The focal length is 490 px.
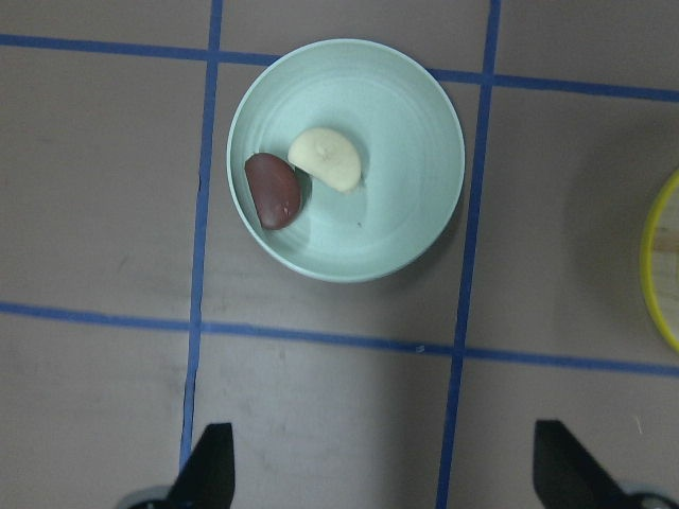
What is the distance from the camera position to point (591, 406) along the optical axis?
0.446 metres

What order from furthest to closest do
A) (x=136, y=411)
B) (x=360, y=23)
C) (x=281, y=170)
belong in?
1. (x=136, y=411)
2. (x=360, y=23)
3. (x=281, y=170)

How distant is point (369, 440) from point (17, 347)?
0.341m

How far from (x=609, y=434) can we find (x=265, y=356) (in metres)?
0.323

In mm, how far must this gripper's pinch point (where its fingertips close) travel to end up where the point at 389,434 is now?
315

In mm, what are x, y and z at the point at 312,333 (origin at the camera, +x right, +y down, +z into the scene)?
(-29, 73, 450)

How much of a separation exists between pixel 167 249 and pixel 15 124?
17.8cm

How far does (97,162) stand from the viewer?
0.444 meters

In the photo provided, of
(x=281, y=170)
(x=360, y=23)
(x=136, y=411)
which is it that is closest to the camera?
(x=281, y=170)

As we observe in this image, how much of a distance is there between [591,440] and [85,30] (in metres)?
0.589

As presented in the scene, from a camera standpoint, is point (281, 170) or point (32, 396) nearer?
point (281, 170)

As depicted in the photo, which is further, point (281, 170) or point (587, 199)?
point (587, 199)

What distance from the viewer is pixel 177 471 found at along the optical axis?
0.462 m

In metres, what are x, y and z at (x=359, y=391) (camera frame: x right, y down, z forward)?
(0.014, 0.127, 0.452)

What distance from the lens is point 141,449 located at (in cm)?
46.2

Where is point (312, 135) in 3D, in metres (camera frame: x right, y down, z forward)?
(-0.026, -0.097, 0.400)

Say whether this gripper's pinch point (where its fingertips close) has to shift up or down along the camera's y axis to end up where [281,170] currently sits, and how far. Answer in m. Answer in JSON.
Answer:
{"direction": "up", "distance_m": 0.127}

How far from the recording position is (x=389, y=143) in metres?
0.433

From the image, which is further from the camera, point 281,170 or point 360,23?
point 360,23

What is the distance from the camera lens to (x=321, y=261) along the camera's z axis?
0.436 m

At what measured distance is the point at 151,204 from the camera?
17.52 inches

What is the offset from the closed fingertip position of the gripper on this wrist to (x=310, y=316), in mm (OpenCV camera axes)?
(-43, -1, 288)

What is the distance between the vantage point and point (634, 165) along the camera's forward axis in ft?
1.411

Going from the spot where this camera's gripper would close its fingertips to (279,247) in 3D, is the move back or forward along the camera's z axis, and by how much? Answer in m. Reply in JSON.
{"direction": "forward", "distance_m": 0.268}

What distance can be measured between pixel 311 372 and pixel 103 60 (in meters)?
0.337

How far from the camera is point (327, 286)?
44.6cm

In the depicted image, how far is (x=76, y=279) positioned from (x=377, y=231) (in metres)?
0.280
